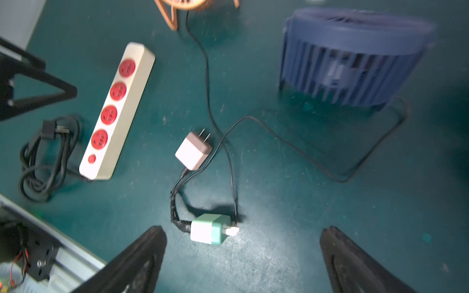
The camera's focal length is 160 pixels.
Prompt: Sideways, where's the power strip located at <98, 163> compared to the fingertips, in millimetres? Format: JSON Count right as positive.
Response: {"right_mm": -260}

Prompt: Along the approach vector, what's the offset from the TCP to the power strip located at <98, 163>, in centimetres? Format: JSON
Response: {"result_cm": 19}

